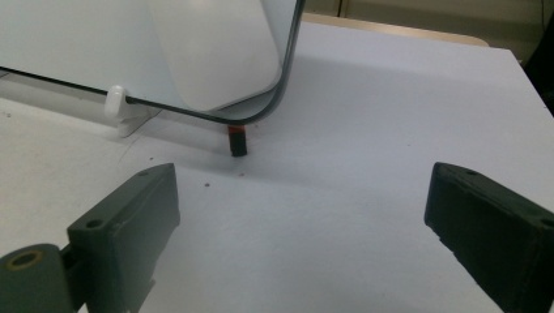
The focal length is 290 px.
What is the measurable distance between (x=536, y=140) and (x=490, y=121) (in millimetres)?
32

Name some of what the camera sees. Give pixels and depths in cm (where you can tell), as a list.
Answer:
- red band [237, 128]
- eraser [216, 54]: 15.7 cm

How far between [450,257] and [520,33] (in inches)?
58.37

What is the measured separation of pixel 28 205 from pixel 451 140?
11.10 inches

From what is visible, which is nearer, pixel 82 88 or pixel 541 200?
pixel 541 200

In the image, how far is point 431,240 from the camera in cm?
15.3

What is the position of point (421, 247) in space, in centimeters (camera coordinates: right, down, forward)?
(7.7, 4.8, 15.0)

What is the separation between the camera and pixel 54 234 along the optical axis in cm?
14.8

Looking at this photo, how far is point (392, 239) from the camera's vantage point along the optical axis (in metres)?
0.15

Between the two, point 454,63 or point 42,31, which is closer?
point 42,31

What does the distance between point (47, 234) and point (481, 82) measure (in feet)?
1.19

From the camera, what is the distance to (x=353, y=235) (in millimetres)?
154

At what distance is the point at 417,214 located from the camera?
165mm

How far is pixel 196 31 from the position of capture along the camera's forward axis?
0.16 m

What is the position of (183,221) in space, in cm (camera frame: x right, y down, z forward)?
(-5.1, 3.6, 15.7)

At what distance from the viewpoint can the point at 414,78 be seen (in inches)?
10.99

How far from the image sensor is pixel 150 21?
0.614 ft
